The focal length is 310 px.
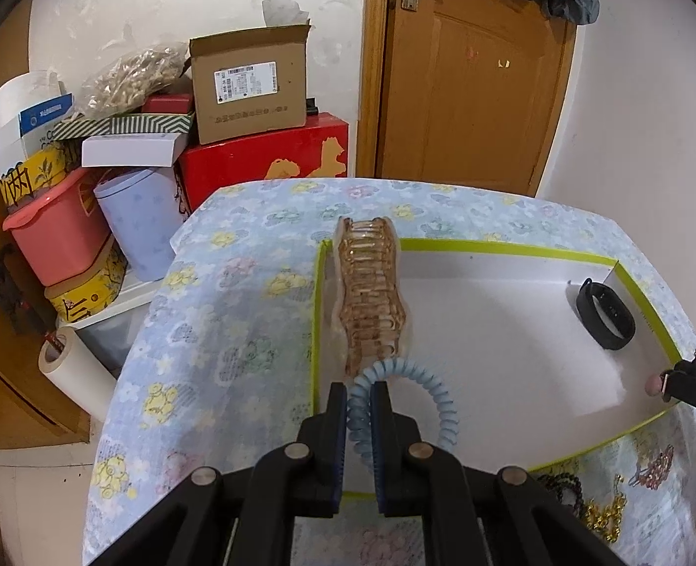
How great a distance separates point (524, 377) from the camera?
6.17 inches

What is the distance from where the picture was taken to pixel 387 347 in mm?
137

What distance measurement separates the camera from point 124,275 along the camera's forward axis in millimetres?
614

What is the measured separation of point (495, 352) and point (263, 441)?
144mm

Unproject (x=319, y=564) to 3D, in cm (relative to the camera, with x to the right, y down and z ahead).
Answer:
(-1.3, 11.8, 8.7)

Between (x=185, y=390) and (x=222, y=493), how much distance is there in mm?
108

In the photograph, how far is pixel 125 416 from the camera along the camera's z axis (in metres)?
0.13

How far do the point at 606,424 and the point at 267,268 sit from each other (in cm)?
26.8

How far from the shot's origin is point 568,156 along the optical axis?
104.4 cm

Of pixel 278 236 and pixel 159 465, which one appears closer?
pixel 159 465

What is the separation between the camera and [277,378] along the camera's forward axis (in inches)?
6.22

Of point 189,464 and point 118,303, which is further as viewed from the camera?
point 118,303

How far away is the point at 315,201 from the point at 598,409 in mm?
306

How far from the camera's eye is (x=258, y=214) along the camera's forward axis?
0.938 feet

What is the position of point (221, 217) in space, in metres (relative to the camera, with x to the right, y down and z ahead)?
(-0.128, -0.068, 0.285)

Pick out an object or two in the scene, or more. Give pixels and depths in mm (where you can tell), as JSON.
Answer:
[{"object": "white tray", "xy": [485, 338], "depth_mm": 178}, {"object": "pale blue spiral hair tie", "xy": [411, 403]}]

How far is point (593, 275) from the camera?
21.5cm

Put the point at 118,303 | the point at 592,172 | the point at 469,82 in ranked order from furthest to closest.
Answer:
1. the point at 592,172
2. the point at 469,82
3. the point at 118,303
